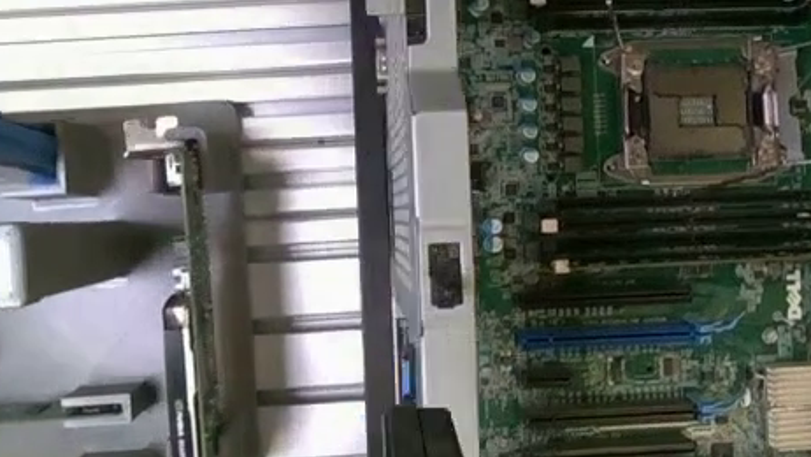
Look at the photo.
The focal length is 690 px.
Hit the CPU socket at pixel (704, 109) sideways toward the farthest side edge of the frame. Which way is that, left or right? Left.
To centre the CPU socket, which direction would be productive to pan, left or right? Right.
